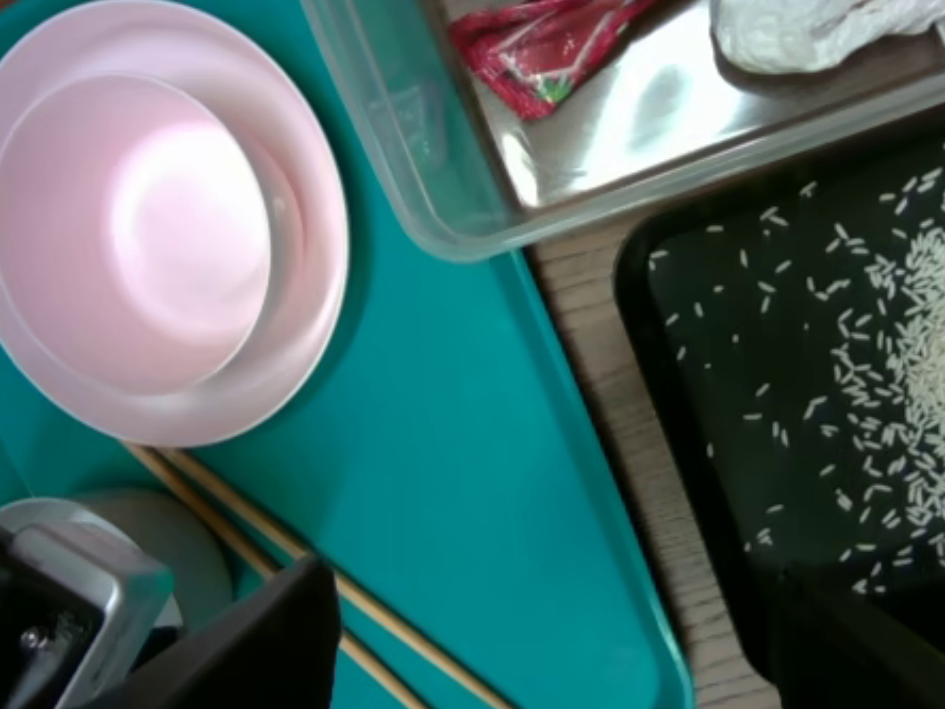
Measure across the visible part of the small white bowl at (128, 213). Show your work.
Physical size ≈ 13.0 cm
Opposite edges: (130, 75), (130, 392)
Apparent size = 392 − 75 = 317 px
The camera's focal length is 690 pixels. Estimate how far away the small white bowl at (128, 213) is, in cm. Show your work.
Depth = focal length × physical size / apparent size = 690 × 13.0 / 317 = 28.3 cm
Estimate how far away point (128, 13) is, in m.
0.27
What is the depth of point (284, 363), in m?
0.30
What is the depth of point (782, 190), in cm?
26.0
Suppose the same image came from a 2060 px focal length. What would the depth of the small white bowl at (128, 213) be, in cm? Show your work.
Depth = focal length × physical size / apparent size = 2060 × 13.0 / 317 = 84.5 cm
